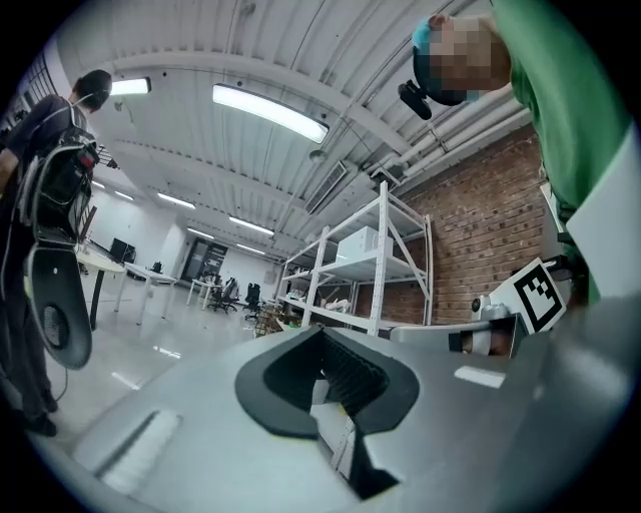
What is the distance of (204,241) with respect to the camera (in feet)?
16.20

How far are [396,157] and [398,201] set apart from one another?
67.7cm

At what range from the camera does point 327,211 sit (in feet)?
8.48

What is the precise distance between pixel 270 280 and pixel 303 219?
2.99 metres

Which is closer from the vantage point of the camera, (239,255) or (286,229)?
(286,229)

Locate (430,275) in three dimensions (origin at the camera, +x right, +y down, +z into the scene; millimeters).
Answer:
(888, 174, 1051)

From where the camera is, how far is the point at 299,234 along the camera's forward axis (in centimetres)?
461.8

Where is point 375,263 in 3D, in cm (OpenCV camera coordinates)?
(39.0, 6.7, 102.3)

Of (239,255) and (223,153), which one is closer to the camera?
(223,153)

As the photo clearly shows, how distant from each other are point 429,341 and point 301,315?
3079mm

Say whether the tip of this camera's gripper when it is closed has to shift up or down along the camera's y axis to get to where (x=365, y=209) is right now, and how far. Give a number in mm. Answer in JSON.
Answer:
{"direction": "up", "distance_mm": 409}

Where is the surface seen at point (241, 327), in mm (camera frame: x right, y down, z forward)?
(-1954, 1864, 3361)

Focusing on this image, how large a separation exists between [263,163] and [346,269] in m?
2.15

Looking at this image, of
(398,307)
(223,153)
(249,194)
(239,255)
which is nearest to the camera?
(398,307)

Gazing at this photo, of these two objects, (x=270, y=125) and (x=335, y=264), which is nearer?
(x=335, y=264)

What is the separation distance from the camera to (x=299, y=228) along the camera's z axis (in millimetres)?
4258

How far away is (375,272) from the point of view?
1.29 meters

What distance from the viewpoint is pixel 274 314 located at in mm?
2847

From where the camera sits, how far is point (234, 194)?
3.12 m

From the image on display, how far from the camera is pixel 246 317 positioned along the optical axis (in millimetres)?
4448

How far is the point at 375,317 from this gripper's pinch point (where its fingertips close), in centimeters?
73.6

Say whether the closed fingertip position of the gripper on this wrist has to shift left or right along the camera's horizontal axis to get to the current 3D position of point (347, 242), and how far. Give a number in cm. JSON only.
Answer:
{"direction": "right", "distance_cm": 24.7}

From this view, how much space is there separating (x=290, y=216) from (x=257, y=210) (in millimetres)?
881

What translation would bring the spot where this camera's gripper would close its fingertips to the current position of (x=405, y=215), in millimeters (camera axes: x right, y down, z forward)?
(688, -359, 1007)

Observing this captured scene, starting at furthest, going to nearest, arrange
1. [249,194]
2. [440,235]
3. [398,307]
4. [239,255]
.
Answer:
[239,255] → [249,194] → [398,307] → [440,235]

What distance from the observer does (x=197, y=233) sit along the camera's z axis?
15.728 feet

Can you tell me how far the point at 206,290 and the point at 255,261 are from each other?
2.10m
